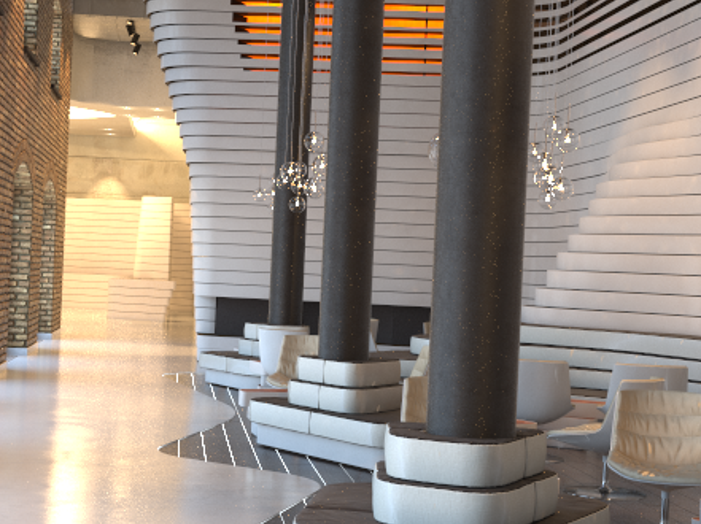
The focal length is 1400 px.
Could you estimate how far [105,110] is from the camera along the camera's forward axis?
3199 cm

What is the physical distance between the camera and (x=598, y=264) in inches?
522

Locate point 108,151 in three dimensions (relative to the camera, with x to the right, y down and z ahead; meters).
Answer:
(-6.71, -3.06, 38.84)

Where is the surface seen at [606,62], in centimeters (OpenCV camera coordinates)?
(282, -220, 1554)

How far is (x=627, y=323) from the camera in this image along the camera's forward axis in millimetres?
12851

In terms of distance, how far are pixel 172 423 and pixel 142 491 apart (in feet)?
11.6

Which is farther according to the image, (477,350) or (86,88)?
(86,88)

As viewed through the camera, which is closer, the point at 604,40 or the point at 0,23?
the point at 0,23

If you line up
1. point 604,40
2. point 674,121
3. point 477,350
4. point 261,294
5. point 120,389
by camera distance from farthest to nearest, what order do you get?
point 261,294 > point 604,40 > point 120,389 > point 674,121 > point 477,350

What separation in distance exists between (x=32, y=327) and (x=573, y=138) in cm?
1152

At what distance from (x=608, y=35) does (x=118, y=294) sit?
58.3 ft

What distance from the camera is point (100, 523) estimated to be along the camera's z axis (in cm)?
721

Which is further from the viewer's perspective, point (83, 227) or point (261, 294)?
point (83, 227)

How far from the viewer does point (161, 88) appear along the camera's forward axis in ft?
101

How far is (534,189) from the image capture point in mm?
17902

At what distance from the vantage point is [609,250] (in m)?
13.2

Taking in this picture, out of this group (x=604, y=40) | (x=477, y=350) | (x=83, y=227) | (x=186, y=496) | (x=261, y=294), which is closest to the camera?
(x=477, y=350)

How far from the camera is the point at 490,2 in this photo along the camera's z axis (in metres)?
5.70

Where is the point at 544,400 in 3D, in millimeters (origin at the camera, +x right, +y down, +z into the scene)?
(1425, 1024, 10321)

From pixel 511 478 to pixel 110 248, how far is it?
31.7m

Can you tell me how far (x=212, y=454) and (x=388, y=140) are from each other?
907cm

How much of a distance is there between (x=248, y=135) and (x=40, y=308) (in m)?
5.84

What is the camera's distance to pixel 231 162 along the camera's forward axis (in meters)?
18.7
